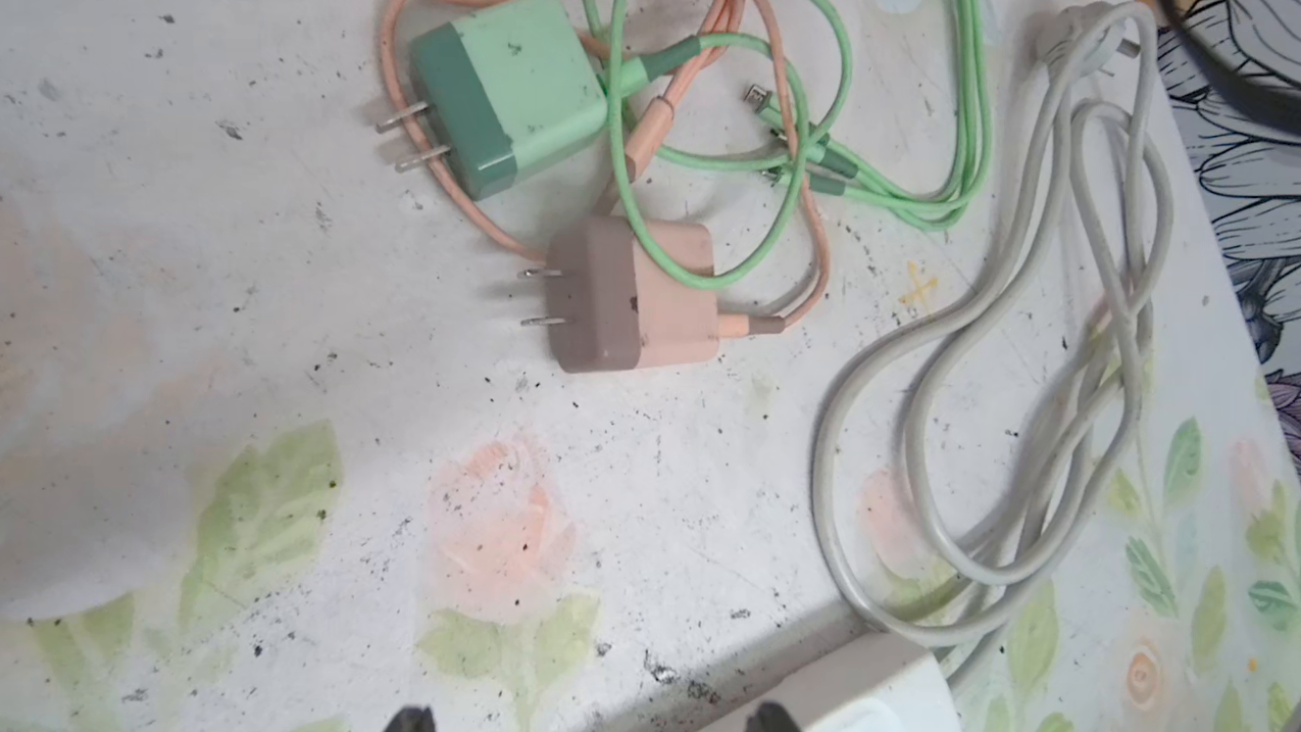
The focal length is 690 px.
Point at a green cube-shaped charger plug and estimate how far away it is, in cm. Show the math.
Location: (505, 77)
Edge pixels: (430, 128), (583, 50)
Apparent size = sqrt((583 - 430)^2 + (128 - 50)^2) = 172 px
Physical size: about 4.8 cm
Depth = focal length * physical size / apparent size = 690 * 4.8 / 172 = 19.3 cm
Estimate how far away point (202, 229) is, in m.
0.18
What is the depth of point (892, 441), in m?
0.27
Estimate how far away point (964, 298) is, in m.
0.30
